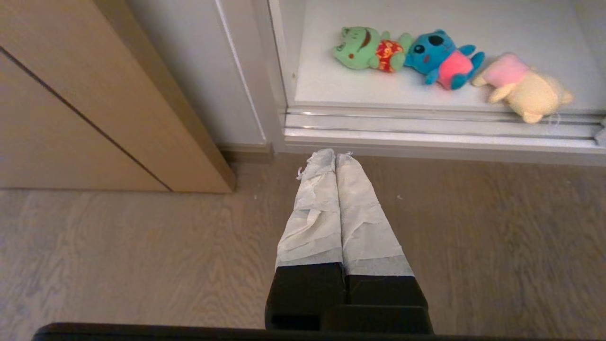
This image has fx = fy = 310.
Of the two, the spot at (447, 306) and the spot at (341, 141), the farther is the spot at (341, 141).
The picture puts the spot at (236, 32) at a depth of 0.475 metres.
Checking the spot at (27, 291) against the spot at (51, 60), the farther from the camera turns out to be the spot at (27, 291).
